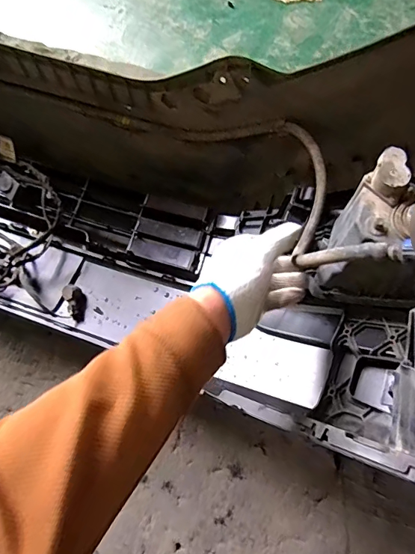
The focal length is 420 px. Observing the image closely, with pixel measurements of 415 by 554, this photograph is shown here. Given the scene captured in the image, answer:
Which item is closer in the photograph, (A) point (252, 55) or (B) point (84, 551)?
(B) point (84, 551)

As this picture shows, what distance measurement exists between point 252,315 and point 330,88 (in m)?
0.307

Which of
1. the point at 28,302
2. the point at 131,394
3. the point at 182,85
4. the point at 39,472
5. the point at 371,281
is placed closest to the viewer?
the point at 39,472

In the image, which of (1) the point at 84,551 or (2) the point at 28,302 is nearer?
(1) the point at 84,551

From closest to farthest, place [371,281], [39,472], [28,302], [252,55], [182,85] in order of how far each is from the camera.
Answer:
[39,472] < [371,281] < [182,85] < [28,302] < [252,55]

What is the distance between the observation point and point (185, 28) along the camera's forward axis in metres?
1.071

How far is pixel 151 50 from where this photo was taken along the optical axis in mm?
1049

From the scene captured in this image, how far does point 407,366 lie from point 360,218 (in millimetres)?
154

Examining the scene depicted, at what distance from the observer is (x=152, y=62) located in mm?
1038

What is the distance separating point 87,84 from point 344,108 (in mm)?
389

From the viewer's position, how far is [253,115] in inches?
23.53

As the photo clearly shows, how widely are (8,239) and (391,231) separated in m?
0.672

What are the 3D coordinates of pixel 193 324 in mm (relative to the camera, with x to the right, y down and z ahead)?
(-12, 42, 371)

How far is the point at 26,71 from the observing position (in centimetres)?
67.9

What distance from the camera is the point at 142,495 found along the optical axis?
617mm

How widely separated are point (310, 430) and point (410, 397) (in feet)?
0.372

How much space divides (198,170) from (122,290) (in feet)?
0.828

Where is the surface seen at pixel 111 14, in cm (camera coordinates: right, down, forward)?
(-24.4, -66.9, 110.3)

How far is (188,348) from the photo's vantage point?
1.188ft

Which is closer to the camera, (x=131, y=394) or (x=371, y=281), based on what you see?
(x=131, y=394)

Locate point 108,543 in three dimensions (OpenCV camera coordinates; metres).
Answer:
(-0.140, 0.377, 0.592)

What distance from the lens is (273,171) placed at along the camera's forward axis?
28.12 inches

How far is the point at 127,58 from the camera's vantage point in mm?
1047
